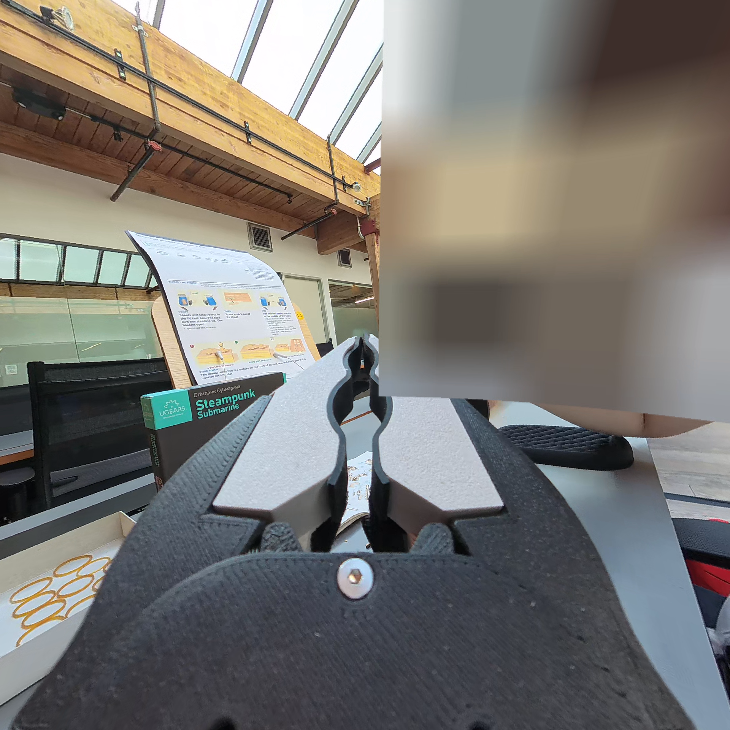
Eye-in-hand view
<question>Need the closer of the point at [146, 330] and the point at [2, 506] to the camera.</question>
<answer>The point at [2, 506].</answer>
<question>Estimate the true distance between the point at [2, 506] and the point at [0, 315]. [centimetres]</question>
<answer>About 276 centimeters.</answer>
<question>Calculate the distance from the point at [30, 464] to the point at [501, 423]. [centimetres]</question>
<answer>About 175 centimeters.</answer>
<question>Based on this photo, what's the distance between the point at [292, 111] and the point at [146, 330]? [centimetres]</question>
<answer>About 342 centimeters.</answer>
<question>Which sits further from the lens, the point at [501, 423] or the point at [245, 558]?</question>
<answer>The point at [501, 423].</answer>
